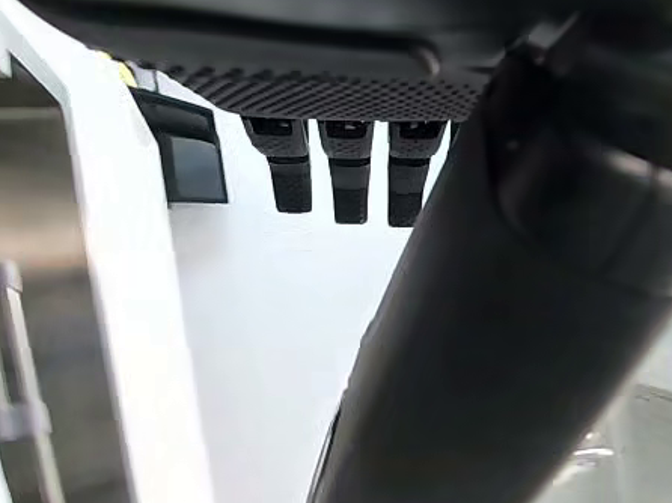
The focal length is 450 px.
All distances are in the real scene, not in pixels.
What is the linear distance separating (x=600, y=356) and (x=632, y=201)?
0.020 metres

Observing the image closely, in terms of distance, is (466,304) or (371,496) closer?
(466,304)

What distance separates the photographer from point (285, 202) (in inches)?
6.63

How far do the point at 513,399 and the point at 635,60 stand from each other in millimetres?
42

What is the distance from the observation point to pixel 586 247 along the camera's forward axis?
0.047 meters

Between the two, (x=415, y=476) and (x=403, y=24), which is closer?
(x=403, y=24)

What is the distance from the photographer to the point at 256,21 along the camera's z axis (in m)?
0.048

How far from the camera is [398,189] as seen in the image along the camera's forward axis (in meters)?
0.159

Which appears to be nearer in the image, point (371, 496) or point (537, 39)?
point (537, 39)

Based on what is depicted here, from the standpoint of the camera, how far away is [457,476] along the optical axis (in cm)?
6.7

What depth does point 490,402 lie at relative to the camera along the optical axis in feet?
0.194

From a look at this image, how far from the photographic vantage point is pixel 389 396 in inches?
2.68

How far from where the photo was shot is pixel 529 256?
0.050m

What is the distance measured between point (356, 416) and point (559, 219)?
0.048 meters

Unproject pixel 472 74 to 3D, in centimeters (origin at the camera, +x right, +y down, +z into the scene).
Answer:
(1.7, -2.2, 5.4)

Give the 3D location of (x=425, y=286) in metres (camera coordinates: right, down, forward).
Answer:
(0.012, 0.005, 0.061)

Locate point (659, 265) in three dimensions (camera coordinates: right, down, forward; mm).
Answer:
(36, 2, 47)

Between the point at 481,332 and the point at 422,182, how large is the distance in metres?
0.097

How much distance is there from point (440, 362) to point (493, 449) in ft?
0.053

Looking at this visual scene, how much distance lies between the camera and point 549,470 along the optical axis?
0.215 feet

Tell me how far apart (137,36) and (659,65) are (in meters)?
0.055
